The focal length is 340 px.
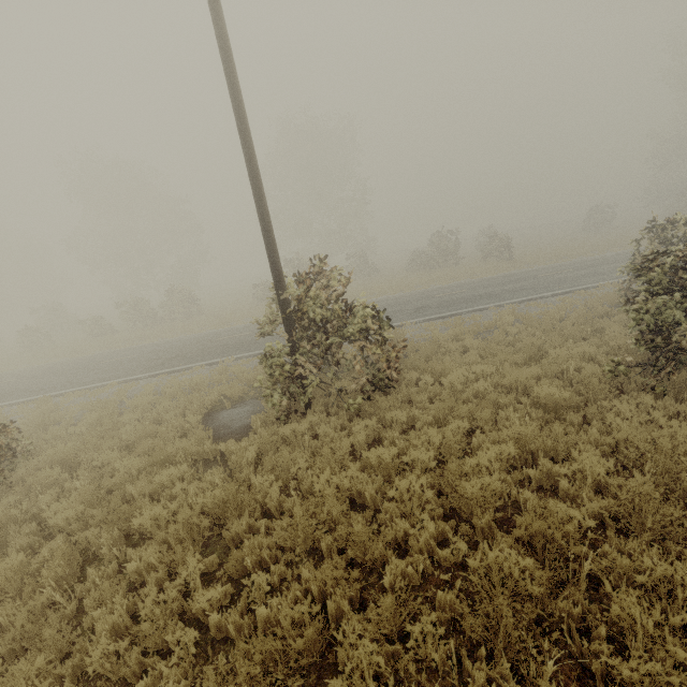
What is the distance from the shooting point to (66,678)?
378 centimetres

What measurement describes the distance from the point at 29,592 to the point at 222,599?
277cm

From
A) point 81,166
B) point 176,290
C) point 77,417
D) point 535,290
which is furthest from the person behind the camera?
point 81,166

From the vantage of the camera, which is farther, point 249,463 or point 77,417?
point 77,417

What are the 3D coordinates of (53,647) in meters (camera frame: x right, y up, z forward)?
(-3.36, -3.52, 3.97)

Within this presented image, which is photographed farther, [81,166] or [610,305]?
[81,166]

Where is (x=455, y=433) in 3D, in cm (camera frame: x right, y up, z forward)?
(213, -170, 651)

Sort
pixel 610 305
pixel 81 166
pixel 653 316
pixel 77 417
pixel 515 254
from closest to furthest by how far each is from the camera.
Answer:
pixel 653 316 → pixel 77 417 → pixel 610 305 → pixel 515 254 → pixel 81 166

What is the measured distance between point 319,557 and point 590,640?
310 cm

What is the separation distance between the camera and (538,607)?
344 cm

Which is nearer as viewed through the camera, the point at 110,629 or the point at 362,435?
the point at 110,629

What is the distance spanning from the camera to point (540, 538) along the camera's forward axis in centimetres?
396

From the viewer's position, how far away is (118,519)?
6.03 metres

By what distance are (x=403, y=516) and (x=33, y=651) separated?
464 centimetres

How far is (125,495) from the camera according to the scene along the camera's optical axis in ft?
22.3

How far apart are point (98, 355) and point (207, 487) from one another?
17.0m

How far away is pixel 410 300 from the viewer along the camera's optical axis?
18.7 meters

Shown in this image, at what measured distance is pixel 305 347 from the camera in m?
8.35

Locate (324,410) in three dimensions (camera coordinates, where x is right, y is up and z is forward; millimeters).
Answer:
(-493, -1761, 9016)

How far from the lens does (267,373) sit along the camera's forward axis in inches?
313

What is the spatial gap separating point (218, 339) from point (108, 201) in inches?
1169
